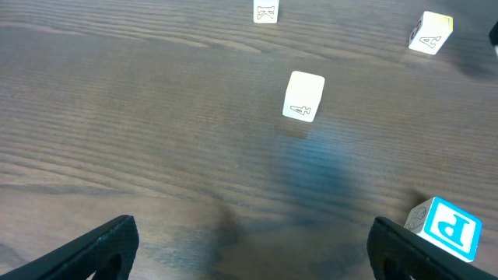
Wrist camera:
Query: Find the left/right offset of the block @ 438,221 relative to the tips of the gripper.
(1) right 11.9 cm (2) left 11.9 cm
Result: 1
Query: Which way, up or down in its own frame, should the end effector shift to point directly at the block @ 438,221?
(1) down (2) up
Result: 1
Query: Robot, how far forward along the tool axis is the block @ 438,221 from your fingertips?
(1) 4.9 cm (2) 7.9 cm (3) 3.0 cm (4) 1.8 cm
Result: 1
